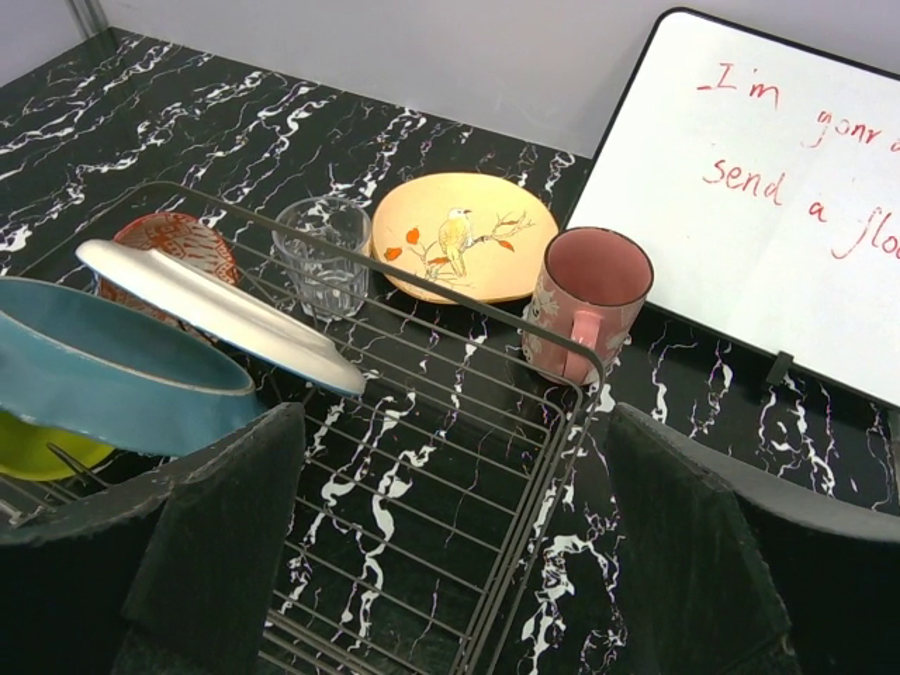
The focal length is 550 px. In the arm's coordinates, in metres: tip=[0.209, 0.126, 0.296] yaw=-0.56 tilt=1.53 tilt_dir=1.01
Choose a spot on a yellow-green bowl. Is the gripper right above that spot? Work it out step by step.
Yellow-green bowl: pixel (26, 457)
Going straight down, the gripper lands at: (436, 626)
Gap right in the image ≈ -0.273 m
Gap up in the image ≈ 0.083 m
Image right, in the arm's axes = (cos(yaw), sin(yaw)) = (cos(-0.56), sin(-0.56)) = (0.847, -0.531)
Image up, in the arm's axes = (-sin(yaw), cos(yaw)) = (0.531, 0.847)
Move = gap right × image right + gap up × image up = -0.273 × (0.847, -0.531) + 0.083 × (0.531, 0.847) = (-0.187, 0.215) m
Target = tip + move = (0.209, 0.126) + (-0.187, 0.215) = (0.022, 0.341) m
Distance to move = √((-0.187)² + 0.215²) = 0.285 m
Lined up (within 0.02 m)? 0.285 ≥ 0.02, so no
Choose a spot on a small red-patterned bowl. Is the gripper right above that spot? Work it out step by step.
Small red-patterned bowl: pixel (179, 235)
Going straight down, the gripper lands at: (436, 626)
Gap right in the image ≈ -0.213 m
Gap up in the image ≈ 0.261 m
Image right, in the arm's axes = (cos(yaw), sin(yaw)) = (cos(-0.56), sin(-0.56)) = (0.847, -0.531)
Image up, in the arm's axes = (-sin(yaw), cos(yaw)) = (0.531, 0.847)
Move = gap right × image right + gap up × image up = -0.213 × (0.847, -0.531) + 0.261 × (0.531, 0.847) = (-0.042, 0.334) m
Target = tip + move = (0.209, 0.126) + (-0.042, 0.334) = (0.167, 0.460) m
Distance to move = √((-0.042)² + 0.334²) = 0.337 m
Lined up (within 0.02 m)? 0.337 ≥ 0.02, so no
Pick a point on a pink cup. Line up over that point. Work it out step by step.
Pink cup: pixel (595, 281)
Going straight down, the gripper lands at: (436, 626)
Gap right in the image ≈ 0.128 m
Gap up in the image ≈ 0.248 m
Image right, in the arm's axes = (cos(yaw), sin(yaw)) = (cos(-0.56), sin(-0.56)) = (0.847, -0.531)
Image up, in the arm's axes = (-sin(yaw), cos(yaw)) = (0.531, 0.847)
Move = gap right × image right + gap up × image up = 0.128 × (0.847, -0.531) + 0.248 × (0.531, 0.847) = (0.240, 0.142) m
Target = tip + move = (0.209, 0.126) + (0.240, 0.142) = (0.449, 0.268) m
Distance to move = √(0.240² + 0.142²) = 0.279 m
Lined up to begin with (within 0.02 m)? 0.279 ≥ 0.02, so no
